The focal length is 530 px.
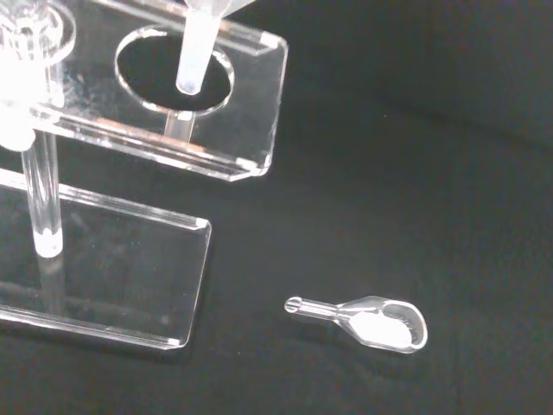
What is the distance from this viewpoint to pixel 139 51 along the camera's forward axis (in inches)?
8.40

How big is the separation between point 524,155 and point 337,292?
11.10 inches

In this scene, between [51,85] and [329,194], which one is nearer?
[51,85]

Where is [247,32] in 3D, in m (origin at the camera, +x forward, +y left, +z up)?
(0.230, 0.014, 0.077)

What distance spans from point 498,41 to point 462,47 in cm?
6.5

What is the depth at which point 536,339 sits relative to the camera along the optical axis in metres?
0.43

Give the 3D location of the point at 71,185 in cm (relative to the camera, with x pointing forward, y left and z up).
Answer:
(37.5, 14.6, 1.6)

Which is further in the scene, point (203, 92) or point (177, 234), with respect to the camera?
point (177, 234)

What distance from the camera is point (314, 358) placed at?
14.37 inches

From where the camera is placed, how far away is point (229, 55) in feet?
0.72

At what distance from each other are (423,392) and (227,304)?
153 millimetres

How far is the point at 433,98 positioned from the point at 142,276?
0.35 metres

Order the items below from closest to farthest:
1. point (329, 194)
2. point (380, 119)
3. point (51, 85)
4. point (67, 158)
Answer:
point (51, 85), point (67, 158), point (329, 194), point (380, 119)

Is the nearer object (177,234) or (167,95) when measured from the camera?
(167,95)

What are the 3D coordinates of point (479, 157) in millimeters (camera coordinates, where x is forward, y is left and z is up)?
(524, -197, 50)

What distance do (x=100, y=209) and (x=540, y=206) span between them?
1.325 feet

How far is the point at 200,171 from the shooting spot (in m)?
0.20

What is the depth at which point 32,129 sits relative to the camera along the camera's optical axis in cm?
21.3

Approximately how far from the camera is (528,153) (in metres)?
0.55

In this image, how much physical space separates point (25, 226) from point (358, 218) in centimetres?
24.9

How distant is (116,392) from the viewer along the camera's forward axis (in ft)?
1.04

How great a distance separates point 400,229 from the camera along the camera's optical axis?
0.45 metres

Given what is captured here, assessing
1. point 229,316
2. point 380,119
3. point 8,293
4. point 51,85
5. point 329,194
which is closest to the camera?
point 51,85
